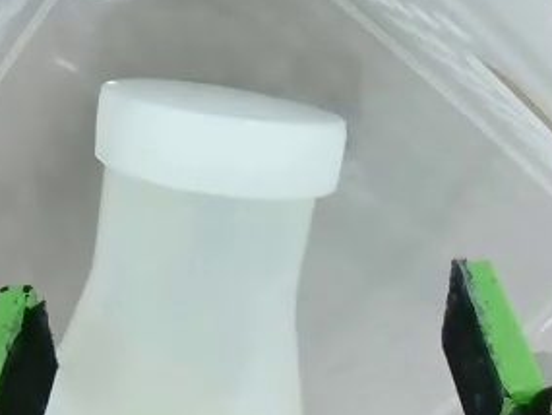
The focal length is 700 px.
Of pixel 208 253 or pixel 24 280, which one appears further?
pixel 24 280

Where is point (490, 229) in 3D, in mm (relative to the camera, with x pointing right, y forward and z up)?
(65, 205, -8)

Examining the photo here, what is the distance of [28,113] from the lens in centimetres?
16.7

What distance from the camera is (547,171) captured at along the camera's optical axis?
0.645ft

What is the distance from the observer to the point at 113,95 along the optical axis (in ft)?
0.425

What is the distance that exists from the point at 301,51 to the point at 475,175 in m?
0.064

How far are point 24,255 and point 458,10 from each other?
13.5 centimetres

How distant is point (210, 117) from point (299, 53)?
0.058 m

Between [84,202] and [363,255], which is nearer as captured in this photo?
[84,202]

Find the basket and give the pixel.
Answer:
(12, 8)

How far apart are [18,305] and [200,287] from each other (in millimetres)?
35

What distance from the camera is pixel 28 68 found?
161mm

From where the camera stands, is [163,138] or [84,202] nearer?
[163,138]

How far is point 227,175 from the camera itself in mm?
123

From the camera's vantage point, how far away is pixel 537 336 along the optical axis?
22.8cm

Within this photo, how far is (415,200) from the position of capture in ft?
0.644

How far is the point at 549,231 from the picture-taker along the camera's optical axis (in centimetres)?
20.9

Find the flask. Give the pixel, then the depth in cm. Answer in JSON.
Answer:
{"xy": [221, 138], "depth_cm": 12.1}

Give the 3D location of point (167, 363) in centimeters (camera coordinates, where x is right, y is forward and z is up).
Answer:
(-2.1, 13.4, -3.1)
